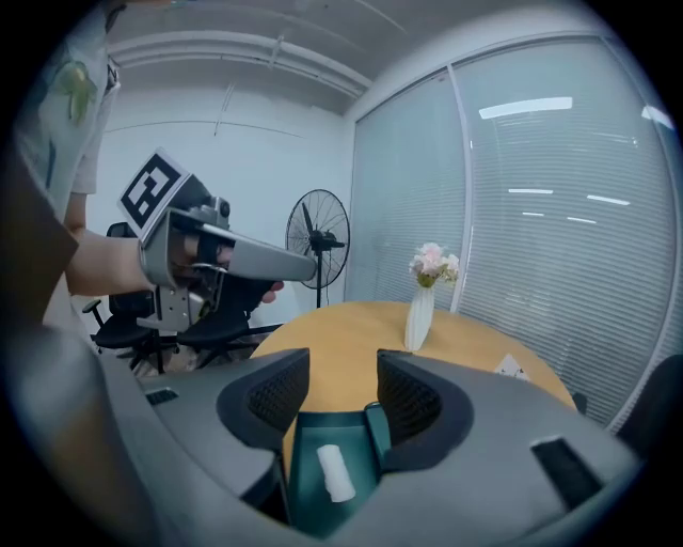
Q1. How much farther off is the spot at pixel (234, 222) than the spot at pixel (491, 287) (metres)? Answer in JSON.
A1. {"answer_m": 0.69}

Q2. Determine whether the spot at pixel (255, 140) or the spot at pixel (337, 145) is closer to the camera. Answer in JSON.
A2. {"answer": "spot at pixel (255, 140)"}

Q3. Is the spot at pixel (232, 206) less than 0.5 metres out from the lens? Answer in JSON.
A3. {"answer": false}

